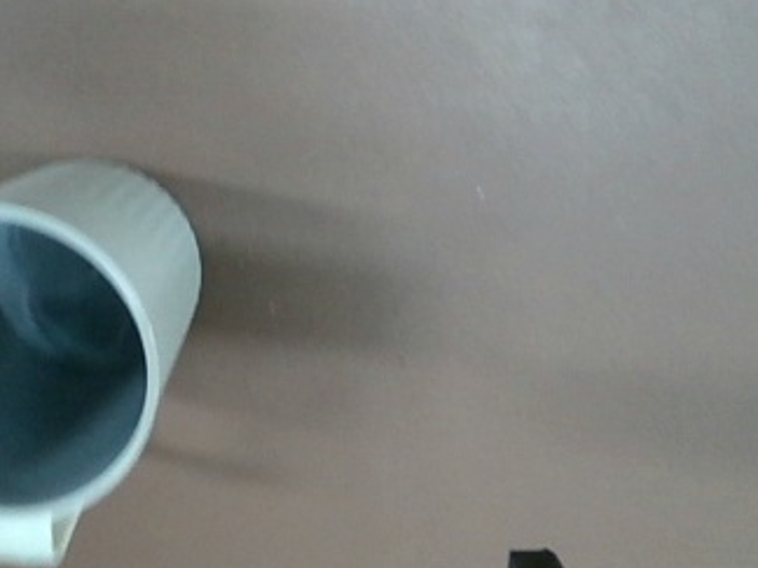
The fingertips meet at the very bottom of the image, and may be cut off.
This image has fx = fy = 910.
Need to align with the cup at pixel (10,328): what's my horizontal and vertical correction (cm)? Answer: Correction is 8.7cm to the left and 1.2cm up.
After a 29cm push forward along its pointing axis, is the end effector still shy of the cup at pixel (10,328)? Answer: nope
